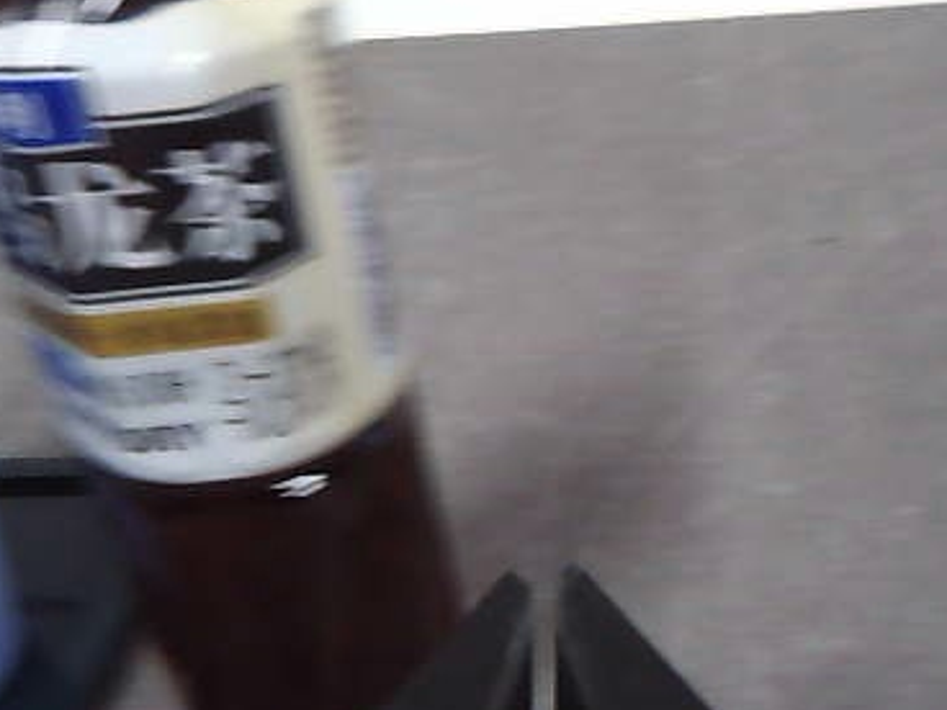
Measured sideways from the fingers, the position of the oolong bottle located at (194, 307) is 5.3 cm left.
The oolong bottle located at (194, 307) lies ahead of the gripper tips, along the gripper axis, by 6.2 cm.
